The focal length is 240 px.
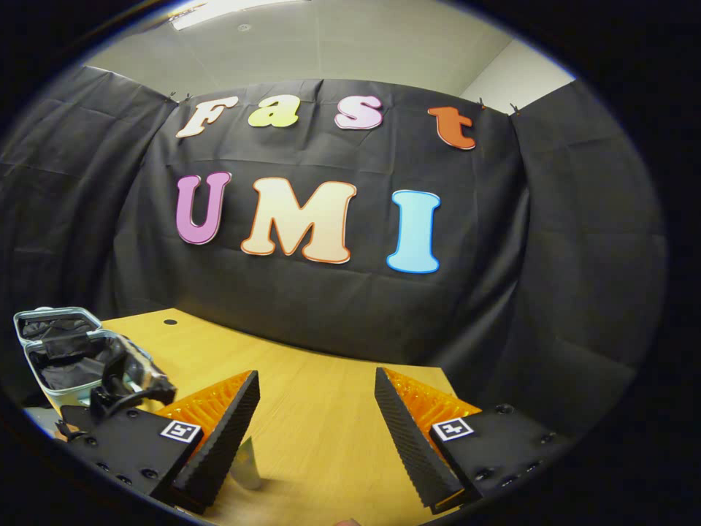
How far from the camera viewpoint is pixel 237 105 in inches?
32.44

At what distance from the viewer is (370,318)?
30.64 inches

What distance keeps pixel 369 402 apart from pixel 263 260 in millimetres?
619

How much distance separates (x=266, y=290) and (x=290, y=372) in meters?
0.342

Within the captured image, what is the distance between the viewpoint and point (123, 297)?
748 millimetres

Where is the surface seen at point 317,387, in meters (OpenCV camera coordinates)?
(-0.080, 0.384, 0.548)

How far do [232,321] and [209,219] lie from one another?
466 mm

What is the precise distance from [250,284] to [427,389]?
778 mm

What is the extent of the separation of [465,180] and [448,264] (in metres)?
0.384

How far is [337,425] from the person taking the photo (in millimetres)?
400

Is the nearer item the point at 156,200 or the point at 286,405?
the point at 286,405

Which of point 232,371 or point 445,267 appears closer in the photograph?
point 232,371

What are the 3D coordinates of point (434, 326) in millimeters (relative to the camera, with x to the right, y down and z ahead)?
(310, 254, 783)

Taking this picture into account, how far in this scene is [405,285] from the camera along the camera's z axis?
2.542 feet

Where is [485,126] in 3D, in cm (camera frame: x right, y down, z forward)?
(67.1, -72.9, 78.1)

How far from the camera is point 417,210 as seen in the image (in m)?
0.787

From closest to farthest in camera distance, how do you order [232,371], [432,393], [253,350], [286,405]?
[432,393]
[286,405]
[232,371]
[253,350]

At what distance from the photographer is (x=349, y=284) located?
77.9 centimetres

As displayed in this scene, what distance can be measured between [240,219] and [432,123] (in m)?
0.927

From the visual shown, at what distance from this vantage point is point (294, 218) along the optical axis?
0.782m

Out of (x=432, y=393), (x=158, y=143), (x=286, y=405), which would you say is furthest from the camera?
(x=158, y=143)

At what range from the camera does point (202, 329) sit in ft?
2.331
